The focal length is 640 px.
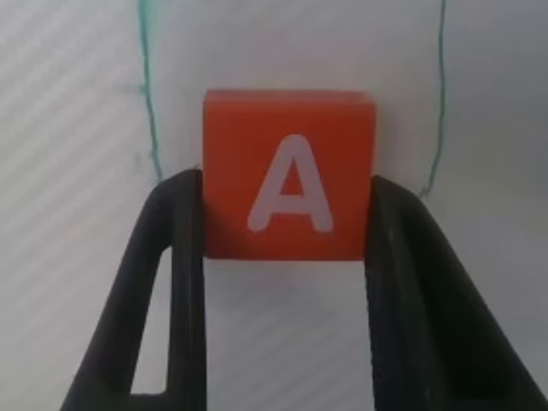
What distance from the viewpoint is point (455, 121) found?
0.13 meters

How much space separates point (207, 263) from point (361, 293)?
0.03 metres

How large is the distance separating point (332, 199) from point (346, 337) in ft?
0.14

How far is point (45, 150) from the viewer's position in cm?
12.7

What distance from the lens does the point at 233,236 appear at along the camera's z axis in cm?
11.6

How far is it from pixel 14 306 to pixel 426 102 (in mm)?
98

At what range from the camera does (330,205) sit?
0.11 meters

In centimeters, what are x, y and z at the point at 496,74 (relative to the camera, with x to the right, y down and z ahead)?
(4.3, -2.5, 12.6)

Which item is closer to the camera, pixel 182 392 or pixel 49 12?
pixel 182 392

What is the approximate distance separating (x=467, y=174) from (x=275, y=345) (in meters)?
0.06

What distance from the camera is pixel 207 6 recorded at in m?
0.12

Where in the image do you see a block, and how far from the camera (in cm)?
[289,174], 11.2 cm

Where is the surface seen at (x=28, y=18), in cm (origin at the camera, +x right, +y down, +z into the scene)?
(-4.7, -3.6, 11.9)

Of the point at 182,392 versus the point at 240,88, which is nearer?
the point at 182,392

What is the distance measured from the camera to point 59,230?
13.2cm

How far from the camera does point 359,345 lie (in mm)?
143

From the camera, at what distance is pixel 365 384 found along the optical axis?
146 mm
